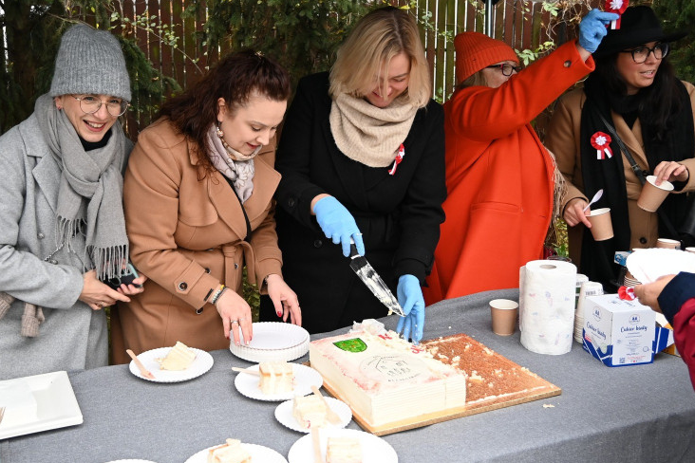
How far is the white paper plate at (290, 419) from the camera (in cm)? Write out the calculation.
Edges: (275, 418), (350, 408)
True size: about 16.8 cm
Apparent size = sqrt((350 - 275)^2 + (418 - 408)^2) = 76 px
Focal length: about 650 px
Distance = focal length * true size / apparent size = 650 * 16.8 / 76 = 143.7 cm
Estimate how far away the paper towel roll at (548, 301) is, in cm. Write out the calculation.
Edges: (549, 259), (544, 354)
True size: about 26.4 cm
Apparent size = sqrt((549 - 544)^2 + (354 - 259)^2) = 95 px
Distance = focal length * true size / apparent size = 650 * 26.4 / 95 = 180.6 cm
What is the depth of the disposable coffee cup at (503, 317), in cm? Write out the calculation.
Edges: (503, 298), (503, 336)
True size: about 11.3 cm
Apparent size = 336 - 298 = 38 px
Distance = focal length * true size / apparent size = 650 * 11.3 / 38 = 193.3 cm
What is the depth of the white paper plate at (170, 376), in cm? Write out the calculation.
Edges: (128, 365), (212, 365)
True size: about 22.5 cm
Apparent size = 212 - 128 = 84 px
Distance = focal length * true size / apparent size = 650 * 22.5 / 84 = 174.1 cm
